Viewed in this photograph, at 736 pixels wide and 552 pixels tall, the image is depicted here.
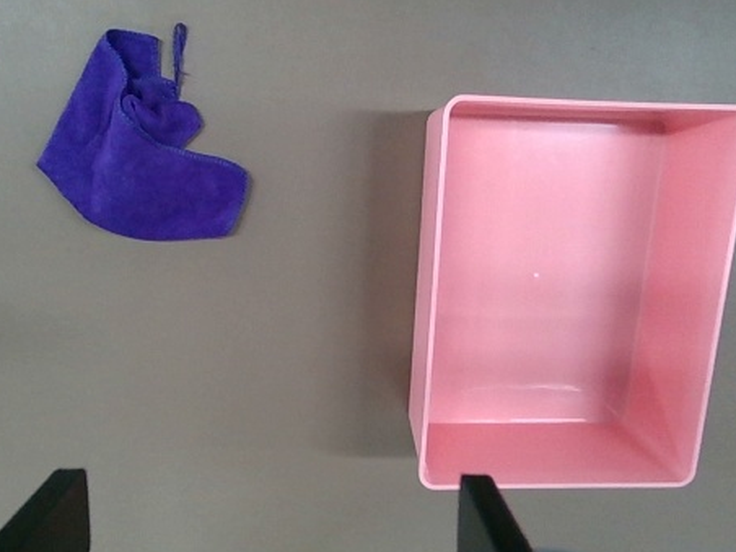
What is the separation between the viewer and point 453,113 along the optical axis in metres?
0.562

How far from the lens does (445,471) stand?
1.867ft

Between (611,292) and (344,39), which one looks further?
(611,292)

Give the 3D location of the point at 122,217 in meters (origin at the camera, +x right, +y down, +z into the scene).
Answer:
(-0.217, -0.052, 0.542)

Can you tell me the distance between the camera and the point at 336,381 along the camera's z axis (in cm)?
61.7

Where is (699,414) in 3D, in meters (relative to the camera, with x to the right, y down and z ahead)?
(0.284, 0.119, 0.564)

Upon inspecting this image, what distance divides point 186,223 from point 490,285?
290 mm

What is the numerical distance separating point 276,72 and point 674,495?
59.5 cm

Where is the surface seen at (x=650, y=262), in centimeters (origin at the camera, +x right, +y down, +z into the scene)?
(27.0, -1.3, 62.4)

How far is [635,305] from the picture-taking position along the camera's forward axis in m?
0.634

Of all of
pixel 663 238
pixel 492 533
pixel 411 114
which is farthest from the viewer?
pixel 663 238

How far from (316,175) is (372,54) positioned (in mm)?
116

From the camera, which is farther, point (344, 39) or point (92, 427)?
point (92, 427)

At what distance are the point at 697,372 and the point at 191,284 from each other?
454 millimetres

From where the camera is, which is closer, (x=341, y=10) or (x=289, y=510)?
(x=341, y=10)

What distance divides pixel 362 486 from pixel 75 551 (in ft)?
1.751

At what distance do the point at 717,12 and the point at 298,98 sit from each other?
0.382 m

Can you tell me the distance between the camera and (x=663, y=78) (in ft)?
1.918

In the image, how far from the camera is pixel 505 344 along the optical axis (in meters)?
0.626

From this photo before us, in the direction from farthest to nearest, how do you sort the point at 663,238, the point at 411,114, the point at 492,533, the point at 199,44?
1. the point at 663,238
2. the point at 411,114
3. the point at 199,44
4. the point at 492,533

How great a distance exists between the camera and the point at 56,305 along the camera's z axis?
1.850ft

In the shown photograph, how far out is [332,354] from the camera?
61.0cm

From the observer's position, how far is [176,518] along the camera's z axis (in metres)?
0.632
